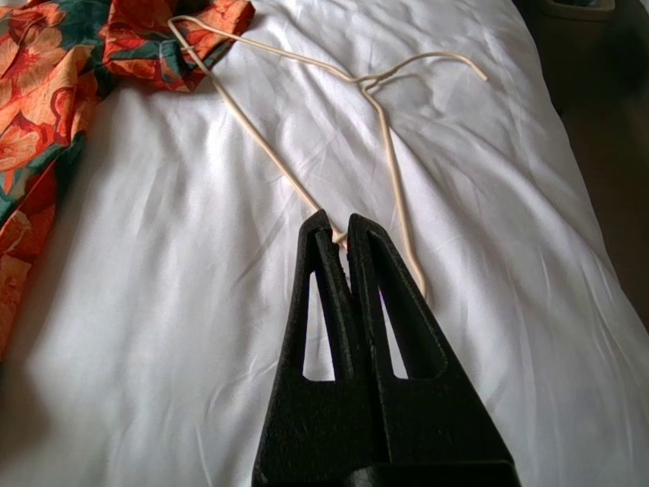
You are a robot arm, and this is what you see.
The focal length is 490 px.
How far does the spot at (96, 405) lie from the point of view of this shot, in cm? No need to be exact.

27 centimetres

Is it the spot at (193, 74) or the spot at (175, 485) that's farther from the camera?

the spot at (193, 74)

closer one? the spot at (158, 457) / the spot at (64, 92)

the spot at (158, 457)

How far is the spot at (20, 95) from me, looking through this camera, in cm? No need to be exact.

42 centimetres

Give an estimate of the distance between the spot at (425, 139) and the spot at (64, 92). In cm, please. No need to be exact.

29 centimetres

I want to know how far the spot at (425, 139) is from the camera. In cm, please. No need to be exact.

40 centimetres

